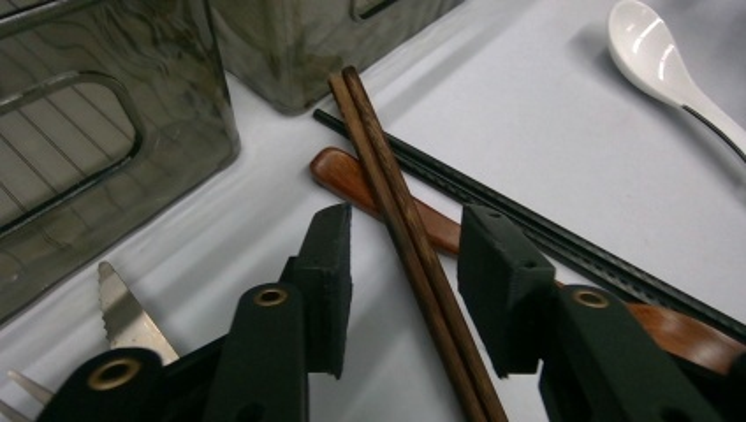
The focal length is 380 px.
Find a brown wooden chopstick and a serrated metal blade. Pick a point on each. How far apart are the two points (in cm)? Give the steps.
Brown wooden chopstick: pixel (449, 331), depth ≈ 12.4 cm
Serrated metal blade: pixel (132, 331), depth ≈ 11.3 cm
Gap across the image ≈ 9.7 cm
Depth gap = 12.4 − 11.3 = 1.1 cm
Distance = √(gap across the image² + depth gap²) = √(9.7² + 1.1²) = 9.8 cm
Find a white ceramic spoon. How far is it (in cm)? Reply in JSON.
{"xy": [643, 48], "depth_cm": 20.3}
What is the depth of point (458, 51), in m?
0.204
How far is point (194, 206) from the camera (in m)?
0.141
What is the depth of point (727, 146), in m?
0.193
